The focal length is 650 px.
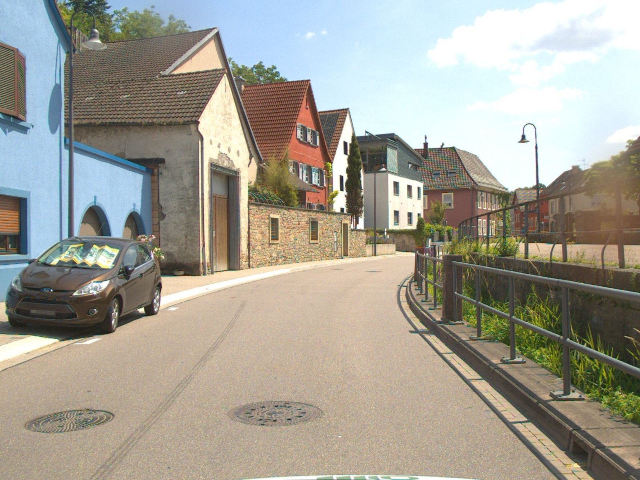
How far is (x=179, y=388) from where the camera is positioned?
672 cm

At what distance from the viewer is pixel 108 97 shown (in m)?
26.9

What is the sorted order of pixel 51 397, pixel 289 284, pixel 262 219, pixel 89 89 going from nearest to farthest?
pixel 51 397 → pixel 289 284 → pixel 89 89 → pixel 262 219

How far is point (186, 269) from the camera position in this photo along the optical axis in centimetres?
2437

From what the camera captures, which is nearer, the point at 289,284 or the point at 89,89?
the point at 289,284

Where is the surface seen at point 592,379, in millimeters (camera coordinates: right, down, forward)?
(2776, 1358, 6540)

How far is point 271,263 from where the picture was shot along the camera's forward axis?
32483 mm

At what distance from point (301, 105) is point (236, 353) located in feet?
116

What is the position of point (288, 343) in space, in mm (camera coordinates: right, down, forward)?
(-463, 1458, 9555)

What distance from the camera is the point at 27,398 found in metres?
6.27

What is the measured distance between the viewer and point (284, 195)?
35651 mm

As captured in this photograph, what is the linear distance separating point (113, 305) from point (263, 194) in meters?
22.6

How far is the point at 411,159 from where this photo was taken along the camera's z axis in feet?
235

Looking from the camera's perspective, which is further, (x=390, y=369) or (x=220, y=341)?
(x=220, y=341)

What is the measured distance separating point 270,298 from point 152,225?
9.45 meters

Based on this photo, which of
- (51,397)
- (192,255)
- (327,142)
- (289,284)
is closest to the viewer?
(51,397)

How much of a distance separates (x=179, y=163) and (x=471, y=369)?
18560 millimetres

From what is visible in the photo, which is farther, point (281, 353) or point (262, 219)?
point (262, 219)

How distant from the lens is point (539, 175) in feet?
90.3

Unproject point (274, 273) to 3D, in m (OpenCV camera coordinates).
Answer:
(-1.94, 1.36, 27.48)

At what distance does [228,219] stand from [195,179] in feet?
14.9

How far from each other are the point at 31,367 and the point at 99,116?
744 inches

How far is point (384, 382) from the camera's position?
23.0ft
